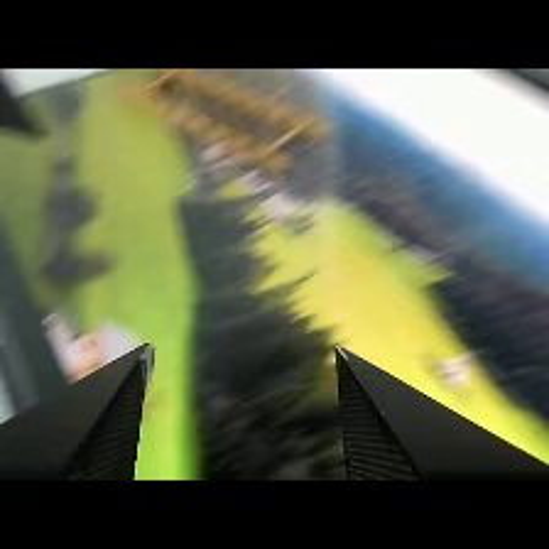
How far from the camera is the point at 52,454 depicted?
10.0 centimetres

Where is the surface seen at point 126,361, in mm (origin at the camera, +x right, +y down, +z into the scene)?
(-29, 15, 145)

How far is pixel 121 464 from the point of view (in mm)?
141

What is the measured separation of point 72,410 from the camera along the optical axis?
0.386ft

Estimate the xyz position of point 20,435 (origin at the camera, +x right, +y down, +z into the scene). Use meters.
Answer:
(-0.041, 0.025, 0.106)

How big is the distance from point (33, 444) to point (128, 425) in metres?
0.042

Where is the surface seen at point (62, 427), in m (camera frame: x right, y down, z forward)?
(-0.034, 0.024, 0.109)

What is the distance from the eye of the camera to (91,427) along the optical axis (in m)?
0.113

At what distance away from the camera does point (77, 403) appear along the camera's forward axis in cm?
12.2

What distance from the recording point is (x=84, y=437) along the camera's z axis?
10.9cm

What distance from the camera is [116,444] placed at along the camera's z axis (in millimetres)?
134

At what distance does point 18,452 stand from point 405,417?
0.266 ft

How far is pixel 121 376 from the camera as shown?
0.139 metres

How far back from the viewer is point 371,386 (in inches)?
5.64
